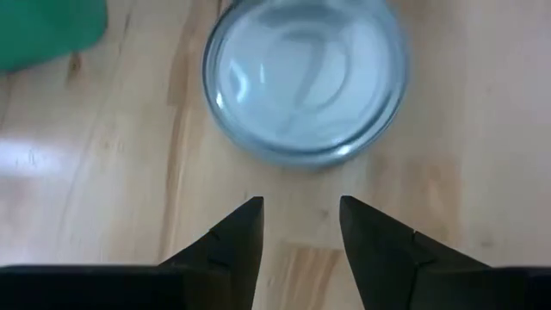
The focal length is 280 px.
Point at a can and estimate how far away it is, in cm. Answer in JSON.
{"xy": [303, 82], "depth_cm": 11.9}
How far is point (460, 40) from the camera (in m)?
0.144
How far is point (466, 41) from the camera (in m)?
0.144
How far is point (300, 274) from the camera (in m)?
0.133
